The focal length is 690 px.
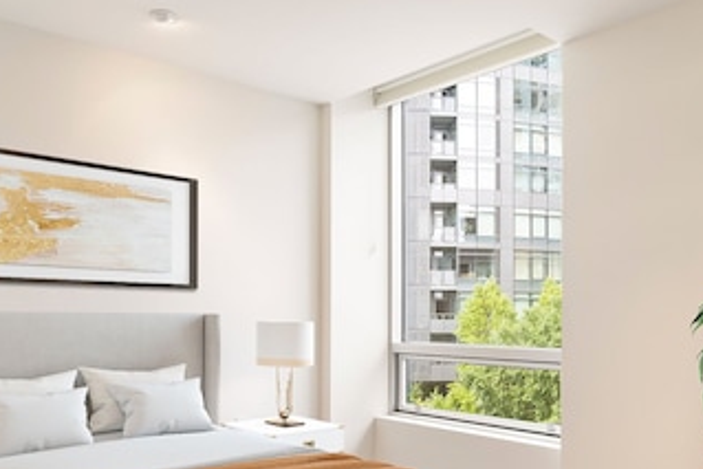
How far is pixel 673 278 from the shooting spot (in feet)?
10.9

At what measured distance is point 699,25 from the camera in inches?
133

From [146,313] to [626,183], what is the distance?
2695 millimetres

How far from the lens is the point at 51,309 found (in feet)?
11.9

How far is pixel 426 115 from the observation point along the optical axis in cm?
509

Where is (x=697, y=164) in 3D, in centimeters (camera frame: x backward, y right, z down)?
(-331, 162, -32)

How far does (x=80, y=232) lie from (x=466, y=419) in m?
2.71

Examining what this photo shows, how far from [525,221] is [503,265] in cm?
32

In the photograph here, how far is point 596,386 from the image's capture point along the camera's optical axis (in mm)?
3546

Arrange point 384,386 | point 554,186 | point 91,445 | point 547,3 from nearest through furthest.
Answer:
point 91,445 < point 547,3 < point 554,186 < point 384,386

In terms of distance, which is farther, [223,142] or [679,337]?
[223,142]

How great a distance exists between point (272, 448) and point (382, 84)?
2.82 m

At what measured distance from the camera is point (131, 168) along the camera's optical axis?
4.03 m

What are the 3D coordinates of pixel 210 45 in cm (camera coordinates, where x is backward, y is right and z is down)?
(-398, -78, -103)

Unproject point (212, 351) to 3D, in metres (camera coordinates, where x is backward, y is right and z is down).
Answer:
(-4.07, -0.84, 0.71)

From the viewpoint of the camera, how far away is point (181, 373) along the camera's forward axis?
3.69m

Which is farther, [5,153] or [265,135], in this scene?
[265,135]

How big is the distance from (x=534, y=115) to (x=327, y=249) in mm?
1617

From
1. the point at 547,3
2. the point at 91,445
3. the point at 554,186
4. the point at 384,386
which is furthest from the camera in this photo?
the point at 384,386

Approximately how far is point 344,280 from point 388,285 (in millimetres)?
421

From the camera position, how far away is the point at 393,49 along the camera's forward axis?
4028mm

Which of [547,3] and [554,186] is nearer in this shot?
[547,3]

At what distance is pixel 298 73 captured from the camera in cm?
441
